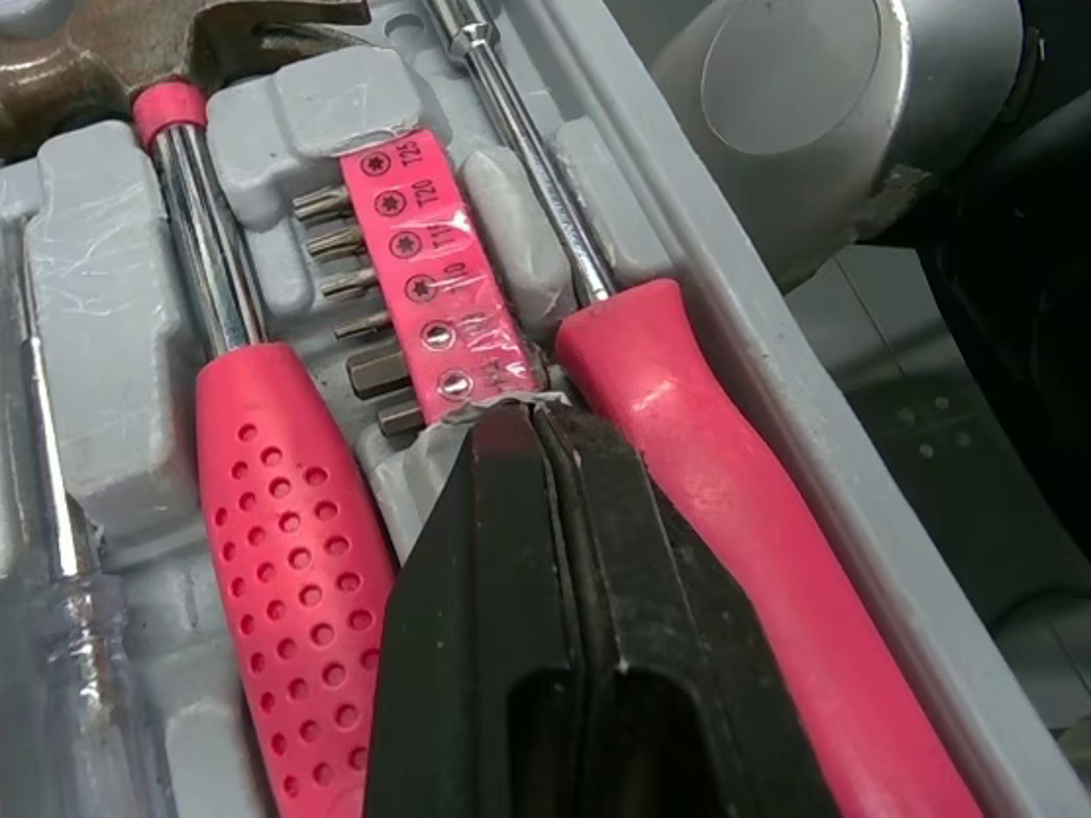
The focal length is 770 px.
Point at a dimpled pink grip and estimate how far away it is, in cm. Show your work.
Pixel: (303, 573)
Opposite edges: (222, 601), (388, 562)
Span in the image = √((388 - 222)² + (601 - 562)²) = 171 px
Actual span ≈ 1.9 cm
Distance from the camera = focal length × actual span / span in the image = 770 × 1.9 / 171 = 8.6 cm
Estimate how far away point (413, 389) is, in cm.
10.7
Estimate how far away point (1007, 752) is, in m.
0.075
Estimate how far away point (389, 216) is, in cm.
10.6
